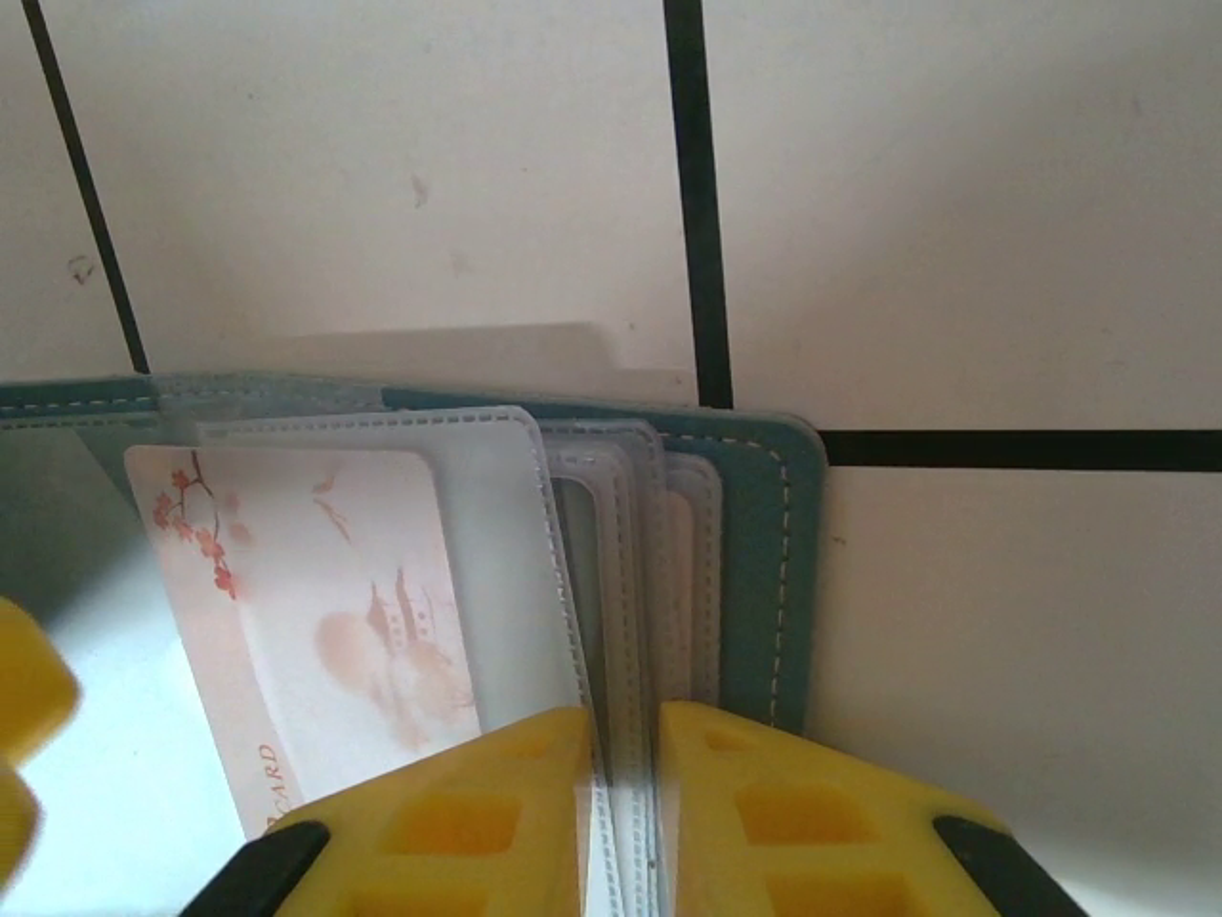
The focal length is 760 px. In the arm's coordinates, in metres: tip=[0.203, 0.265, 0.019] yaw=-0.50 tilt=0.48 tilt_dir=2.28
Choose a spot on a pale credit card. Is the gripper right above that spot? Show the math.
Pale credit card: at (325, 612)
Where the gripper would land: (627, 744)
Error right in the image ≈ -0.043 m
Error up in the image ≈ 0.012 m
Image right, in the arm's axes = (cos(yaw), sin(yaw)) = (cos(-0.50), sin(-0.50)) = (0.878, -0.479)
Image up, in the arm's axes = (-sin(yaw), cos(yaw)) = (0.479, 0.878)
Move = error right × image right + error up × image up = -0.043 × (0.878, -0.479) + 0.012 × (0.479, 0.878) = (-0.032, 0.031) m
Goal = tip + move = (0.203, 0.265) + (-0.032, 0.031) = (0.171, 0.296) m
Length of the move = √((-0.032)² + 0.031²) = 0.045 m
Lined up (within 0.02 m)? 0.045 ≥ 0.02, so no
